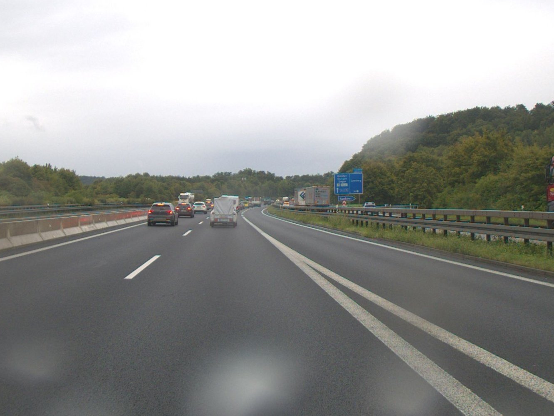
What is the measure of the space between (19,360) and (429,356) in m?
4.08

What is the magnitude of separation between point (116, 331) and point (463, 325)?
4.48 meters

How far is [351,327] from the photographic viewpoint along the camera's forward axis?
851 centimetres

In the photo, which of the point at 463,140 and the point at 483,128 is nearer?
the point at 483,128

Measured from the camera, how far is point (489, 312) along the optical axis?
9812 mm

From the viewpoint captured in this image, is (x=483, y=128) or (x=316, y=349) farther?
(x=483, y=128)

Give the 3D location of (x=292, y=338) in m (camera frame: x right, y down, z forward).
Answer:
(0.18, 1.42, 7.67)

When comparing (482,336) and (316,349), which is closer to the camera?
(316,349)

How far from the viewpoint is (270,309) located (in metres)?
9.81

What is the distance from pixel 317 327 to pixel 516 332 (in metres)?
2.42

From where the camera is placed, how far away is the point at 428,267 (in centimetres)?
1684

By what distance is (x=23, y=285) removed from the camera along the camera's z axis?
39.2 feet

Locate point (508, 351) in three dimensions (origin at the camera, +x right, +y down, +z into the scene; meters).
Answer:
(2.46, 1.45, 7.31)

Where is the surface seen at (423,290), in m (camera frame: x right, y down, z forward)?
(2.65, 1.44, 12.36)

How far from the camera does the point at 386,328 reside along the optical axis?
8.51m

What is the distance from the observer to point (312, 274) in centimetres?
1472

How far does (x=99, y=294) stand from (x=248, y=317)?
330cm

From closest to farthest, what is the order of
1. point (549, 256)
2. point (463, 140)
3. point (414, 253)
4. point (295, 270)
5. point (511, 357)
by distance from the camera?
point (511, 357) → point (295, 270) → point (549, 256) → point (414, 253) → point (463, 140)

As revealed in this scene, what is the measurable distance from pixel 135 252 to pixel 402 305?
38.2 ft

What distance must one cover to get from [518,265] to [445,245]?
576 centimetres

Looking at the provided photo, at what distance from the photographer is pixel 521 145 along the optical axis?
73004 mm

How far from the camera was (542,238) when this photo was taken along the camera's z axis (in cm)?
1833

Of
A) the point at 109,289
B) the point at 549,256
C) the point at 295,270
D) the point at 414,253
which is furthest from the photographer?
the point at 414,253
